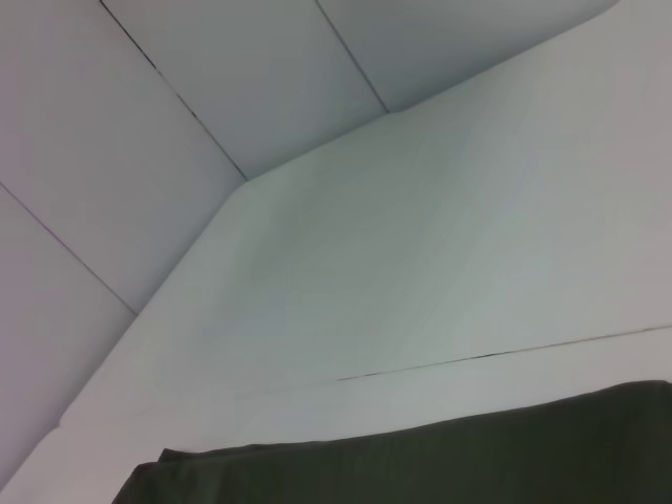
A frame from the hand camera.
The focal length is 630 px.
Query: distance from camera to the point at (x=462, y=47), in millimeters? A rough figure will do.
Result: 936 millimetres
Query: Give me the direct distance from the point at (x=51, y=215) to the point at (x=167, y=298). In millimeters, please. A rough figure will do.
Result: 219 millimetres
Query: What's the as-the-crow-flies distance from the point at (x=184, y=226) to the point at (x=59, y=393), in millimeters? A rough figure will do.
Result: 368 millimetres
